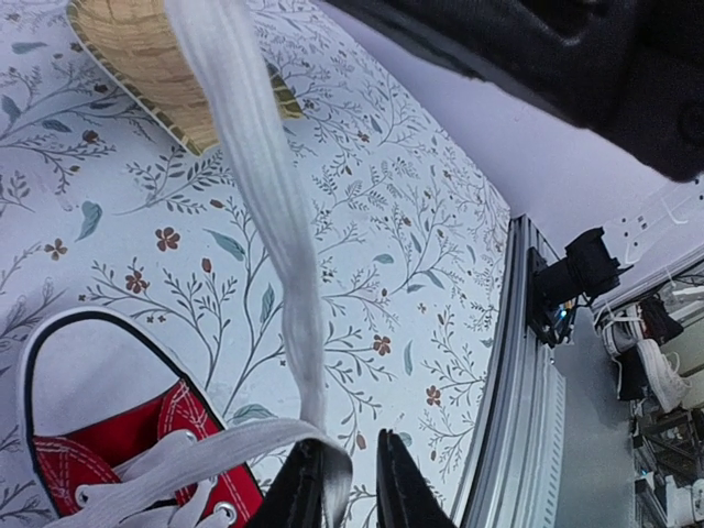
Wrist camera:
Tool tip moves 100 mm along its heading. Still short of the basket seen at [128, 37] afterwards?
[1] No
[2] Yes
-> 2
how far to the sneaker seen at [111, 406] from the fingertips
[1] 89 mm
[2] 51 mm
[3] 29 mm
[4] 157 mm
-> 1
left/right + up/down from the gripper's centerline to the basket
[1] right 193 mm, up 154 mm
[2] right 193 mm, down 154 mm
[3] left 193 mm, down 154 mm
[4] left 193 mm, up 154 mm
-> 4
